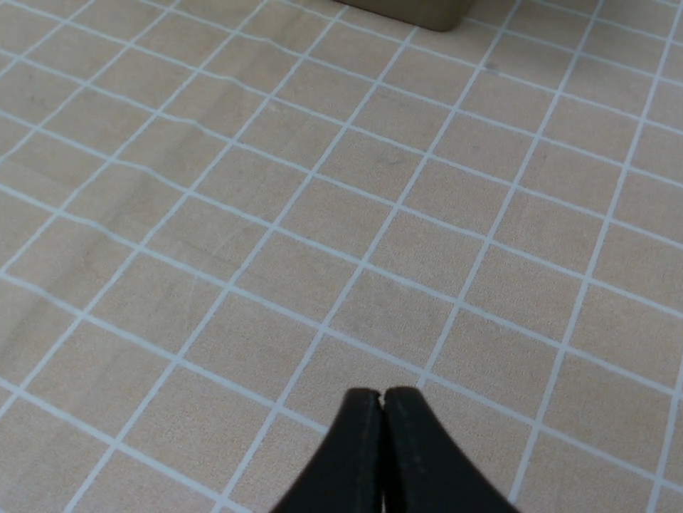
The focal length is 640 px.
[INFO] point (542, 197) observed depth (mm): 322
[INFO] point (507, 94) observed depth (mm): 366
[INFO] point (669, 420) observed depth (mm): 255
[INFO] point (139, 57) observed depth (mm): 382
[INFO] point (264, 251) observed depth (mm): 302
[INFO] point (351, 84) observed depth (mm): 370
